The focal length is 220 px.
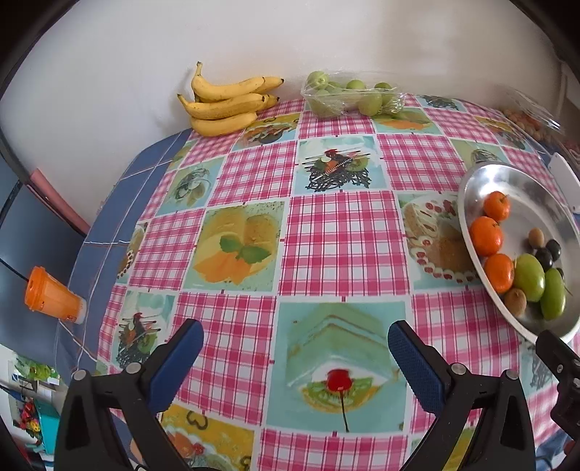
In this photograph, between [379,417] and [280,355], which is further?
[280,355]

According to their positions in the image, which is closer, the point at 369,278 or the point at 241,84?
the point at 369,278

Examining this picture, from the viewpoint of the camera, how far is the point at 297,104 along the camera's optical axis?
0.410 meters

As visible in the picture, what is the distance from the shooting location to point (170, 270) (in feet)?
0.854

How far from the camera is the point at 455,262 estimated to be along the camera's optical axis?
17.8cm

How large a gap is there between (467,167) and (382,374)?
0.290 meters

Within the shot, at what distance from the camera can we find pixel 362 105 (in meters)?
0.301

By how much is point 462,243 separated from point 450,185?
0.284 feet

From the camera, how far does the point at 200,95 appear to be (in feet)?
1.166

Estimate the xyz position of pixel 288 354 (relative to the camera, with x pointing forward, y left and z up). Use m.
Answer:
(0.179, 0.004, -0.086)

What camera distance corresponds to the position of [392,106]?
0.943 feet

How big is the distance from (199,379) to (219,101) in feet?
1.593

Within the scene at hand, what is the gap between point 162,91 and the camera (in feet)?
1.311

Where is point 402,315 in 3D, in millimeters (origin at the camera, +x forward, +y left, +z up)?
(172, -94, -52)

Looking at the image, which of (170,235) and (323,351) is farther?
(170,235)

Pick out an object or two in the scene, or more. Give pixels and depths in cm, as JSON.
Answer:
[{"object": "pink checked picture tablecloth", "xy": [341, 236], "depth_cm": 22.5}]

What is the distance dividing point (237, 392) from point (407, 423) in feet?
0.491

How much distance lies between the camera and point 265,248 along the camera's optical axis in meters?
0.240
